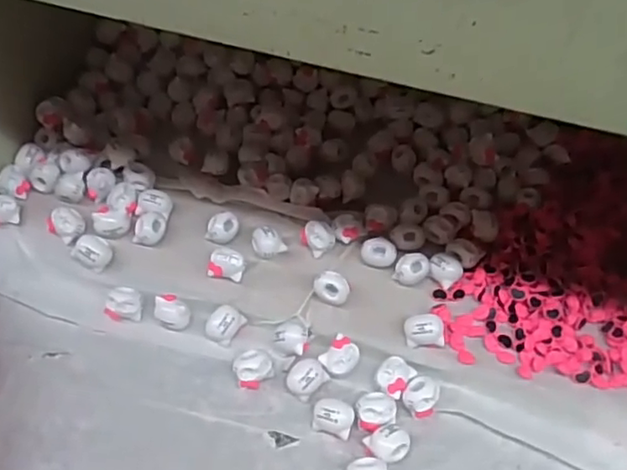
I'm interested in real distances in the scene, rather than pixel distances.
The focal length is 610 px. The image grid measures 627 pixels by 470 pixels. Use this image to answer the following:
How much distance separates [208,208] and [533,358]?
0.856 feet

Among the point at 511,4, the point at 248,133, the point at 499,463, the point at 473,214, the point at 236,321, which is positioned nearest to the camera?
the point at 511,4

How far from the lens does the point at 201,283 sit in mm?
446

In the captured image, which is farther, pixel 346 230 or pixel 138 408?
pixel 346 230

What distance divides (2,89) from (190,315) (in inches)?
8.62

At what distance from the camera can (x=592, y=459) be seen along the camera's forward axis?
0.388 meters

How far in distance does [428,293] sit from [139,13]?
0.280 meters

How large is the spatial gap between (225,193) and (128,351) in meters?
0.142

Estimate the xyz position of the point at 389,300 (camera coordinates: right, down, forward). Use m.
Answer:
(0.055, 0.047, 0.441)

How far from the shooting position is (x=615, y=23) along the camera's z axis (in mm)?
213

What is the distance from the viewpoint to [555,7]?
8.42 inches

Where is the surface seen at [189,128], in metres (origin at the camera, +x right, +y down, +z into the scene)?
(-0.109, -0.093, 0.536)

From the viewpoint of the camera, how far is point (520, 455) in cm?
39.2

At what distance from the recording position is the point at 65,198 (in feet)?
1.546

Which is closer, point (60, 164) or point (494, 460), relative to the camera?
point (494, 460)

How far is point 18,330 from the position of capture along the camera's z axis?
0.420 m

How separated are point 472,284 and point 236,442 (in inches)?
7.90

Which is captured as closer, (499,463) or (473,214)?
(499,463)

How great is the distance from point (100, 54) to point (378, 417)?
394 mm

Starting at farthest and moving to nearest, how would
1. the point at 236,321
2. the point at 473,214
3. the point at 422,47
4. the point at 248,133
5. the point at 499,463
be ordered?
the point at 248,133 > the point at 473,214 > the point at 236,321 > the point at 499,463 > the point at 422,47

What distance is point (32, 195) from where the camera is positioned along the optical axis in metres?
0.478

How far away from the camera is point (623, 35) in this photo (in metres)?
0.216

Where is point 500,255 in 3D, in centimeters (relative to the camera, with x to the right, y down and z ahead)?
(14.0, 1.5, 45.7)
